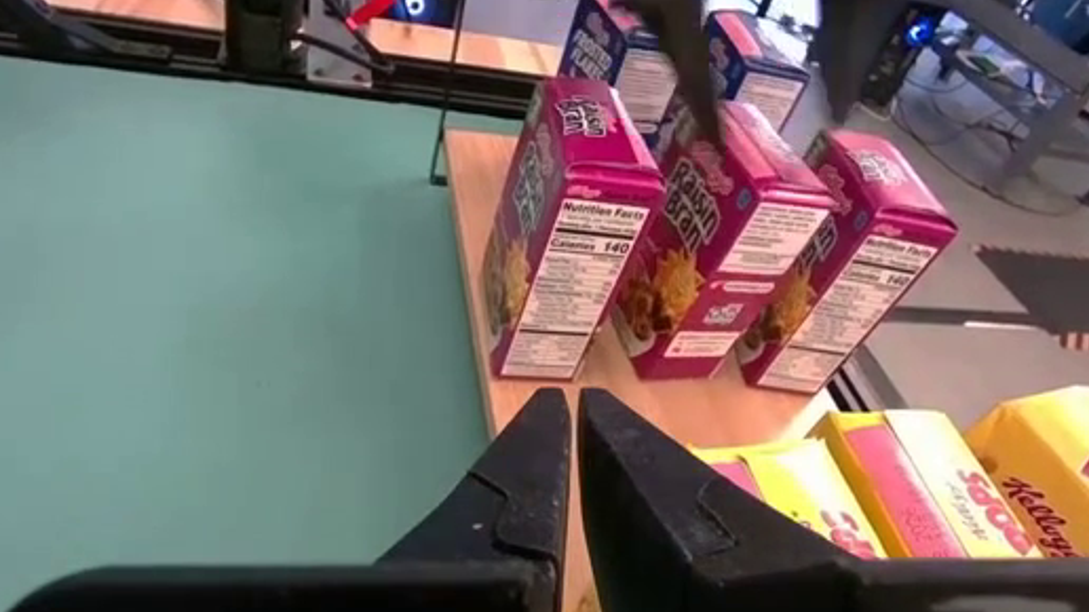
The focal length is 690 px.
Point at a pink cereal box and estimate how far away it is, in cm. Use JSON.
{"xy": [741, 216], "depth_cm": 28.5}
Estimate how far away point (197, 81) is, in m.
0.525
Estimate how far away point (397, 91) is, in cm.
56.6
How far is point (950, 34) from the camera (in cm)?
322.3
